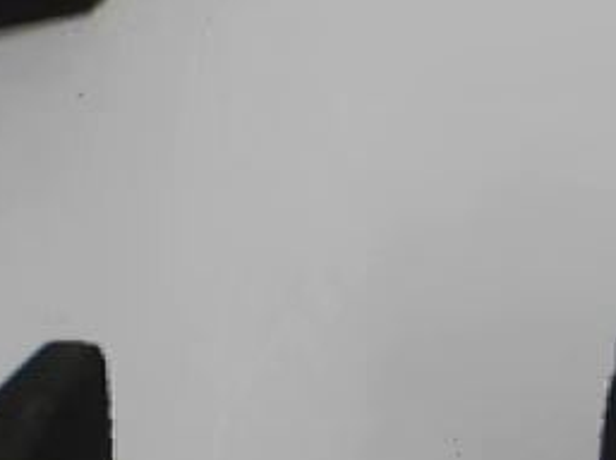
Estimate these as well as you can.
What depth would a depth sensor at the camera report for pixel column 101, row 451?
11.8 cm
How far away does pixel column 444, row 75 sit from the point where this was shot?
43.5 cm
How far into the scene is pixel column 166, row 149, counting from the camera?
43.2 cm
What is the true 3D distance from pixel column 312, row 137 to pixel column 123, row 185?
7.0 cm
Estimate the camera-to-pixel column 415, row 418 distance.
36.5 cm
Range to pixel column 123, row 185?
42.5 cm
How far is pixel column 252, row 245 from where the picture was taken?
40.5 cm
